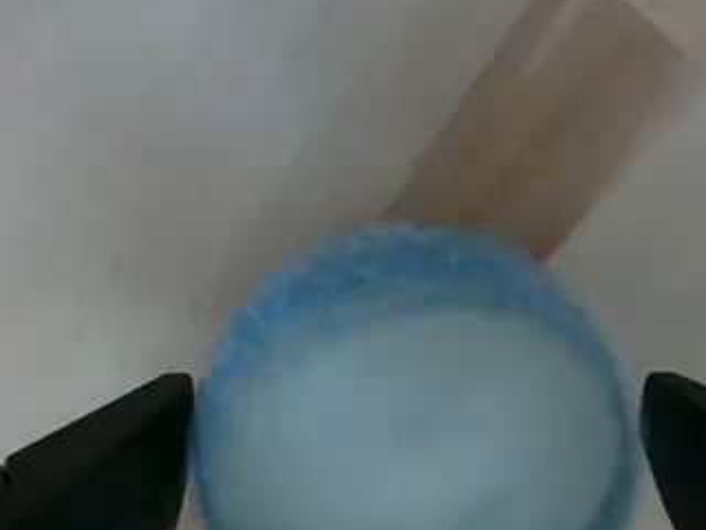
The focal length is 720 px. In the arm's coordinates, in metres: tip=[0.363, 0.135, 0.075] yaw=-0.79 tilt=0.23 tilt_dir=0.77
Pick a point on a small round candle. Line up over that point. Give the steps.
Small round candle: at (409, 447)
Where the gripper would land: (423, 411)
Offset right in the image ≈ -0.003 m
Offset up in the image ≈ -0.003 m
Image right, in the arm's axes = (cos(yaw), sin(yaw)) = (cos(-0.79), sin(-0.79)) = (0.704, -0.710)
Image up, in the arm's axes = (-sin(yaw), cos(yaw)) = (0.710, 0.704)
Move = offset right * image right + offset up * image up = -0.003 * (0.704, -0.710) + (-0.003) * (0.710, 0.704) = (-0.004, 0.000) m
New position = tip + move = (0.363, 0.135) + (-0.004, 0.000) = (0.359, 0.135) m
Length of the move = sqrt((-0.004)^2 + 0.000^2) = 0.004 m
Lined up to begin with (within 0.02 m)? 0.004 < 0.02, so yes
